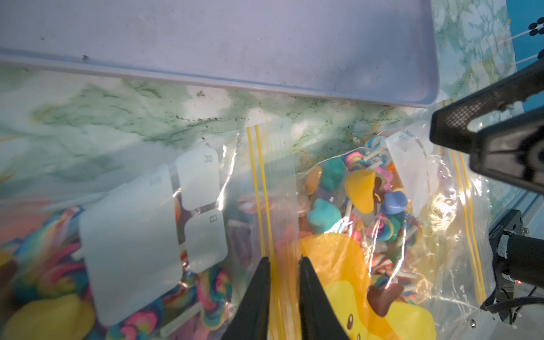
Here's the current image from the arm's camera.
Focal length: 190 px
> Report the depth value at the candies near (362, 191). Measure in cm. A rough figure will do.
13 centimeters
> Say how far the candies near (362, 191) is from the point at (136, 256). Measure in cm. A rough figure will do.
13 centimeters
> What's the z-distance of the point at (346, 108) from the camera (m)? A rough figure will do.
0.18 meters
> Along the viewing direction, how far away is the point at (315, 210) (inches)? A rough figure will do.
5 inches
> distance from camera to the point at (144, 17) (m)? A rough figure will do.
0.11 meters
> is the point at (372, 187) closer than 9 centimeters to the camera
No
